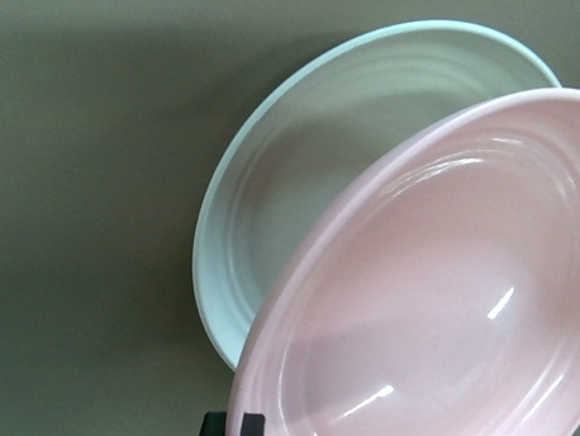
Please determine whether the point seen at (285,213) is closer to the camera than the pink plate seen at (462,328). True or false? Answer: false
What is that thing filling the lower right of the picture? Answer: A shiny pink dish
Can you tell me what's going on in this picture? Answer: A glossy pink dish is held at the gripper's black jaws, partly covering a pale greenish-white dish on a plain grey-brown surface.
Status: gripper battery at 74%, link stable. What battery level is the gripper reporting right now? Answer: The gripper battery is at 74%.
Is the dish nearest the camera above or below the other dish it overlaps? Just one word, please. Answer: Above
